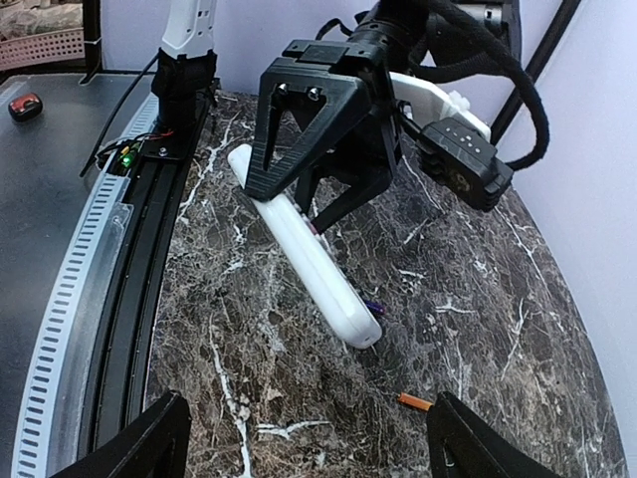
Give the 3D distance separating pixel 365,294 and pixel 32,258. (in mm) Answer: Somewhere around 414 mm.
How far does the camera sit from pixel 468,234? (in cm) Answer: About 54.4 cm.
